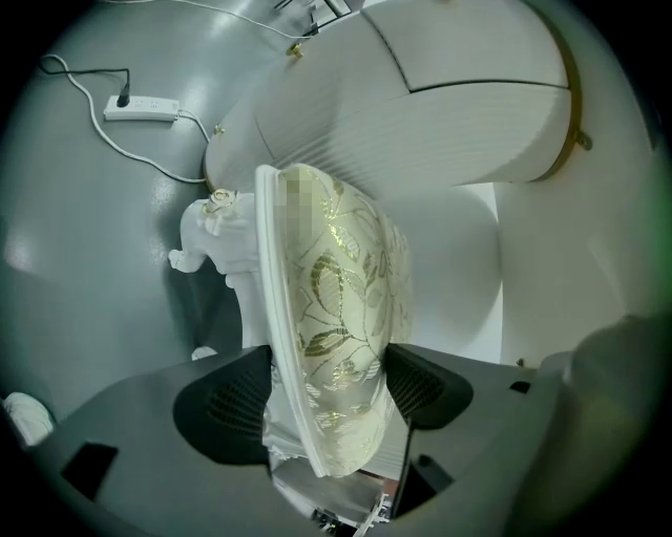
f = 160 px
[INFO] viewer distance to the cushion @ [336, 347]: 7 cm
[INFO] viewer distance to point [269, 245]: 7 cm
[INFO] viewer distance to point [354, 369]: 7 cm
[INFO] viewer distance to point [264, 250]: 6 cm
[INFO] viewer distance to point [276, 283]: 6 cm
